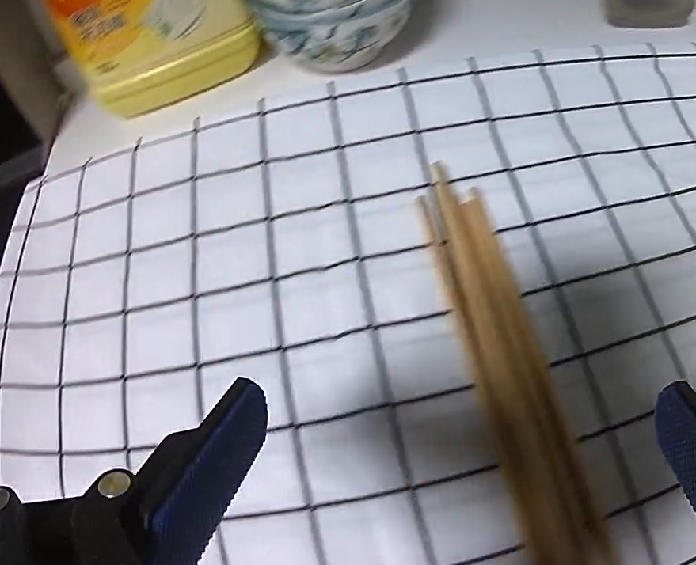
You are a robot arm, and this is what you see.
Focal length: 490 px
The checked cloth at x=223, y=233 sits 27 cm from the camera.
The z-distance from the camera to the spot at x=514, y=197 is 25 cm.
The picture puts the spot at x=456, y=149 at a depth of 27 cm.
